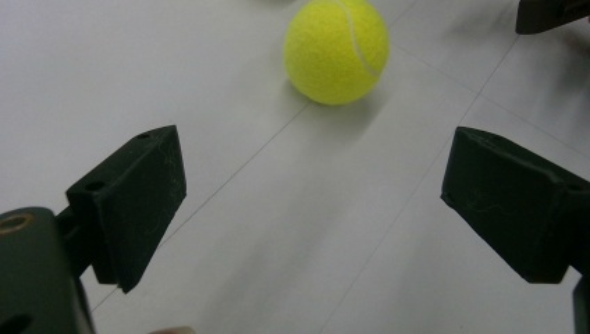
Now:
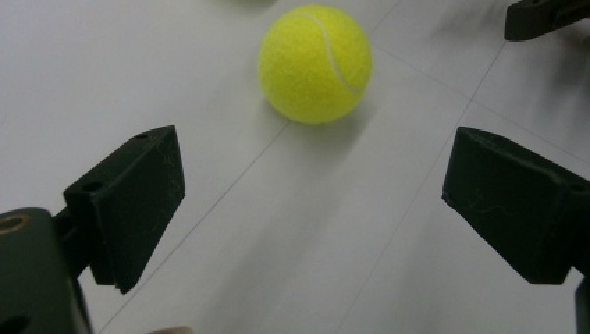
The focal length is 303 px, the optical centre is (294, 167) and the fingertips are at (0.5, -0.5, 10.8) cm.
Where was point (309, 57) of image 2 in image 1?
[333, 37]
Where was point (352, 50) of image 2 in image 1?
[372, 34]
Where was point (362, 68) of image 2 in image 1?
[380, 51]
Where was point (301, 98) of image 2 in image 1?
[323, 75]
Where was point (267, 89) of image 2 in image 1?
[292, 68]
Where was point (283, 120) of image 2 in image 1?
[303, 100]
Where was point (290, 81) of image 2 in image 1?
[314, 59]
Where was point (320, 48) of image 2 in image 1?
[344, 28]
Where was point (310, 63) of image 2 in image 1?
[334, 42]
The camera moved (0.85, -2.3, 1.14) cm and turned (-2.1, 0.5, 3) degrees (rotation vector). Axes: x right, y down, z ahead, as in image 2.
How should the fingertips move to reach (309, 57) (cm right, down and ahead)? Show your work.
Match in image 1: (333, 37)
Lens distortion: small
Corrected for the turn = (333, 37) rotated by (2.1, -0.5, -3) degrees = (324, 22)
Parallax in y = 22 - 57 = -35 px
Pixels from centre = 22 - 167 = -145 px
Depth = (focal length * move down - pixels from centre * move ahead) / parallax = (303 * (-2.3) - (-145) * 1.14) / (-35) = (-696.9 - (-165.3)) / (-35) = -531.6 / (-35) = 15.2 cm
Right of the camera = (x - centre x) * depth / focal length = (309 - 294) * 15.2 / 303 = 0.8 cm
Down from the camera = (y - centre y) * depth / focal length = (57 - 167) * 15.2 / 303 = -5.5 cm
From the fingertips = (right, down, depth) - fingertips = (0.8, -5.5, 15.2) - (0.5, -0.5, 10.8) = (0.3, -5.0, 4.4) cm
Is that point where the fingertips would close? no
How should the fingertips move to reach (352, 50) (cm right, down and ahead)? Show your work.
Match in image 1: (372, 34)
Lens distortion: small
Corrected for the turn = (372, 34) rotated by (2.1, -0.5, -3) degrees = (363, 17)
Parallax in y = 17 - 50 = -33 px
Pixels from centre = 17 - 167 = -150 px
Depth = (focal length * move down - pixels from centre * move ahead) / parallax = (303 * (-2.3) - (-150) * 1.14) / (-33) = (-696.9 - (-171)) / (-33) = -525.9 / (-33) = 15.9 cm
Right of the camera = (x - centre x) * depth / focal length = (352 - 294) * 15.9 / 303 = 3.0 cm
Down from the camera = (y - centre y) * depth / focal length = (50 - 167) * 15.9 / 303 = -6.1 cm
From the fingertips = (right, down, depth) - fingertips = (3.0, -6.1, 15.9) - (0.5, -0.5, 10.8) = (2.5, -5.6, 5.1) cm
Is that point where the fingertips would close? no
